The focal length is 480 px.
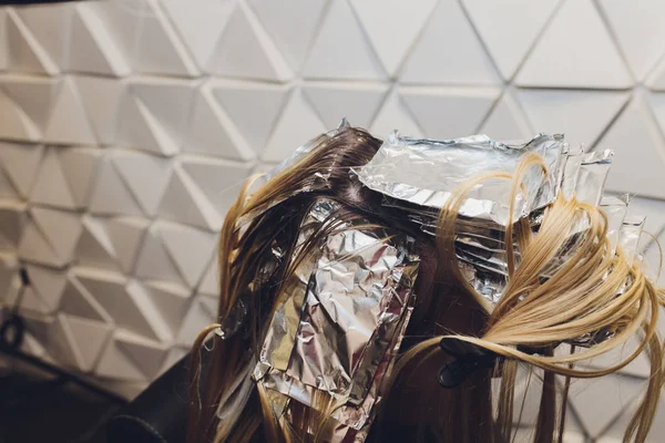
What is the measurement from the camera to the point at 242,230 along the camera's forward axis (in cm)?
60

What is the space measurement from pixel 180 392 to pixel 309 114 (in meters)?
0.55

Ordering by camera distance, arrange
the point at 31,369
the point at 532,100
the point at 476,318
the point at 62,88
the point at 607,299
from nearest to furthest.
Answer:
the point at 607,299
the point at 476,318
the point at 532,100
the point at 62,88
the point at 31,369

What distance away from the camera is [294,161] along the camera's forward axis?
1.83 feet

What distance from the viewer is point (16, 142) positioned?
4.01ft

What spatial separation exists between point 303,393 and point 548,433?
305 millimetres

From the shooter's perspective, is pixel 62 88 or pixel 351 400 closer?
pixel 351 400

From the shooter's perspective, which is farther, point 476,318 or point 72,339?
point 72,339

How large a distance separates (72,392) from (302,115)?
1.04 m

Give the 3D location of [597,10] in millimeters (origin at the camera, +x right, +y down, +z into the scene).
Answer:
(398, -317, 713)

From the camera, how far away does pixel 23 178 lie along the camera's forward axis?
1.25m

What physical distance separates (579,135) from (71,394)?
4.62ft

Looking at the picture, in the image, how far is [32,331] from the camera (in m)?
1.37

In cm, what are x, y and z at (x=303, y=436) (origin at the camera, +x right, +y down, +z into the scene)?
(-3, 22, 48)

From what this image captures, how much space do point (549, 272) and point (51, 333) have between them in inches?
53.9

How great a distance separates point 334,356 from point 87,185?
95 centimetres

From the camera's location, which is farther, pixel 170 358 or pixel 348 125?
pixel 170 358

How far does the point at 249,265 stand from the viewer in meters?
0.59

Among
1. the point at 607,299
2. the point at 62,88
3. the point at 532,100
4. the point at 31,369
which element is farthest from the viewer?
the point at 31,369

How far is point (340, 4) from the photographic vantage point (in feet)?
2.81

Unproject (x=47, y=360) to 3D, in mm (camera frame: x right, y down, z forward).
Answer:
(-824, 401, 1373)

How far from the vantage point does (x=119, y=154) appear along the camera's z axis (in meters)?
1.11

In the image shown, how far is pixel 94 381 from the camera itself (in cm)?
134
